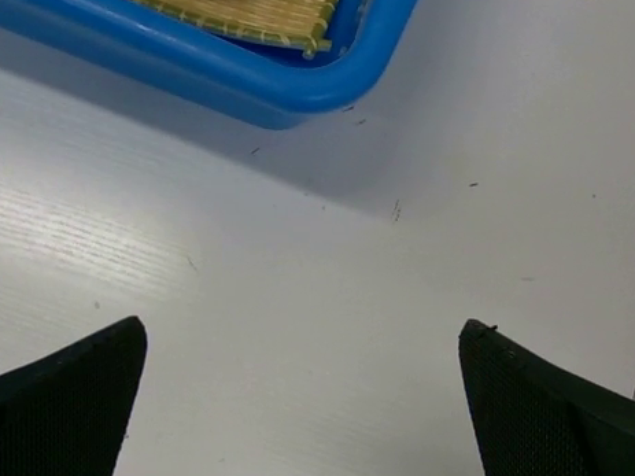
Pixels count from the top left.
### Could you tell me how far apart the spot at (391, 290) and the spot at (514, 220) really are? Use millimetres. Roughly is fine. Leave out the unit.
117

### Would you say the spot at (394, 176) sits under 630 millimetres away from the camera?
Yes.

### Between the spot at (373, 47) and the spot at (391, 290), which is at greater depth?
spot at (391, 290)

